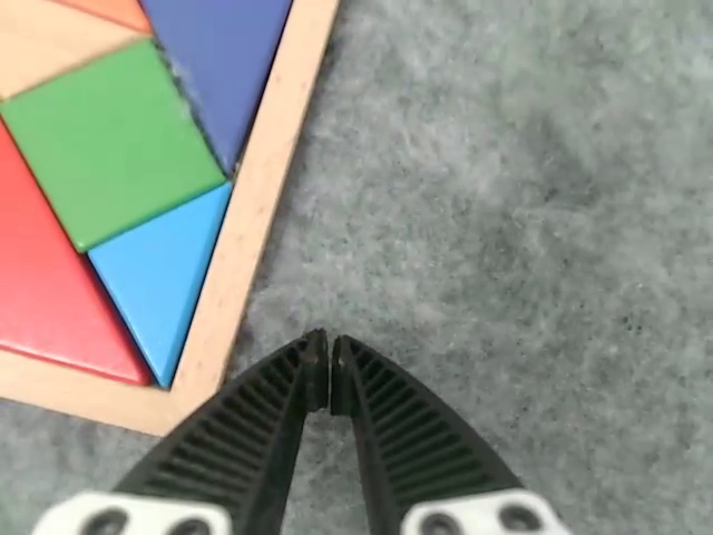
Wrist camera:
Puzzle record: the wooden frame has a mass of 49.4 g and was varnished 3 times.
Input: How much distance separates the camera from the spot at pixel (287, 318)?
Output: 131mm
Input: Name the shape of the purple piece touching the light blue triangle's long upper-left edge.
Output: That piece is green, not purple; it's a square.
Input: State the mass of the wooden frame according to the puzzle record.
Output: 49.4 g
Input: Checking: how far is the spot at pixel (706, 453) from my camera right now?
Output: 144mm
Input: Say which is more distant from the camera: the spot at pixel (182, 511) or the tray at (264, 201).
Output: the tray at (264, 201)
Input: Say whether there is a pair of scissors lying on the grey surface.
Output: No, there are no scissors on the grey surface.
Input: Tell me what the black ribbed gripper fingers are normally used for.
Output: They are used for grasping and holding objects.
